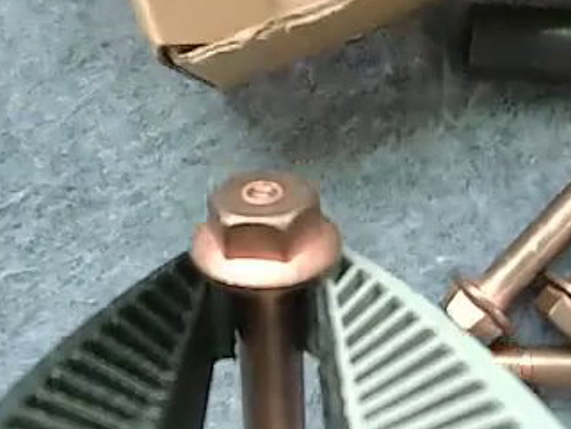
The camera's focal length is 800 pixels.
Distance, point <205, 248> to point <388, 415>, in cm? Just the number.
3.9
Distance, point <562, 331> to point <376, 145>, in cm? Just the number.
6.4
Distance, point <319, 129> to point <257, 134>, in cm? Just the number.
1.7
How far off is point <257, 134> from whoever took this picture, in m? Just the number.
0.214
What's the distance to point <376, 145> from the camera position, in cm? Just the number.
20.9
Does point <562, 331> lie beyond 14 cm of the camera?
yes
